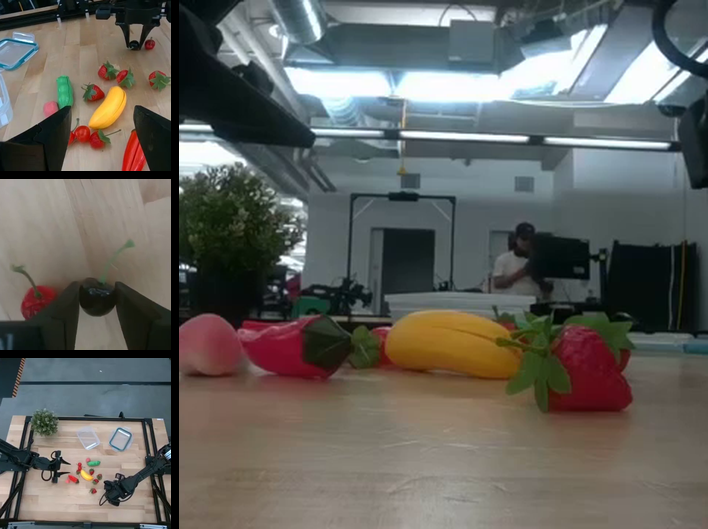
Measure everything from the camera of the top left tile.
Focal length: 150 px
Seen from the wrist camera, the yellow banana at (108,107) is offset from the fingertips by 2 cm to the right.
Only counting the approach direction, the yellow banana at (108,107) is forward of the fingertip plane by 13 cm.
